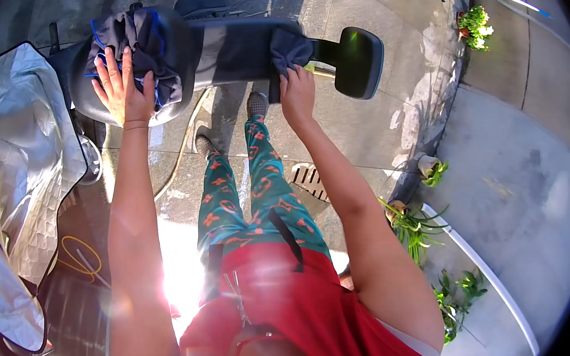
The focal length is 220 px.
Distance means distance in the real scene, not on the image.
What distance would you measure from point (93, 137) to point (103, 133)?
2.55 inches

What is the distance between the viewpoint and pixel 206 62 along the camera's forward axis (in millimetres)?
416

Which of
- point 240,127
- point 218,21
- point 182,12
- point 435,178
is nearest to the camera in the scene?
point 218,21

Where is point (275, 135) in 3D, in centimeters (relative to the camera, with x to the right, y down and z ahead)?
(-5.8, -25.3, 126.2)

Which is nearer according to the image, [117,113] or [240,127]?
[117,113]

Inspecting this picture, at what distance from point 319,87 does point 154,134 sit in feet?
3.180

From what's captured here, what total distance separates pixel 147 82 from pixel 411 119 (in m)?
1.869

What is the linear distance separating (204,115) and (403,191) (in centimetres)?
205.6

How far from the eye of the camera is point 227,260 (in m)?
0.391

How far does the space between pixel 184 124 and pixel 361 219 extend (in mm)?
990

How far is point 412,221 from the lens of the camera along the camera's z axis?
1.914 m

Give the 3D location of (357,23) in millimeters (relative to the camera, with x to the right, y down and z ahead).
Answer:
(456, -909, 993)

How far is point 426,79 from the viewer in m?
1.404

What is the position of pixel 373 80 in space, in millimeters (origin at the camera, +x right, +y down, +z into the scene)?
(187, -195, 386)

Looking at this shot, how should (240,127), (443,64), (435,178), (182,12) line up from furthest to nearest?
(435,178) > (443,64) > (240,127) > (182,12)

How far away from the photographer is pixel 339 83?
45.9 centimetres

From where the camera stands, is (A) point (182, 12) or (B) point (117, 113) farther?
(A) point (182, 12)

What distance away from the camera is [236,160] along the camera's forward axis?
1.259 m

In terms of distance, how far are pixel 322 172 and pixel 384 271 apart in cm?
23.5

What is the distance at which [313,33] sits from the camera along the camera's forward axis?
98.1 cm

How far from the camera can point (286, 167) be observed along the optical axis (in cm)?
140.0

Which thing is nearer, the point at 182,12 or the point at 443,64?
the point at 182,12

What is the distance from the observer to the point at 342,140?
1465 millimetres
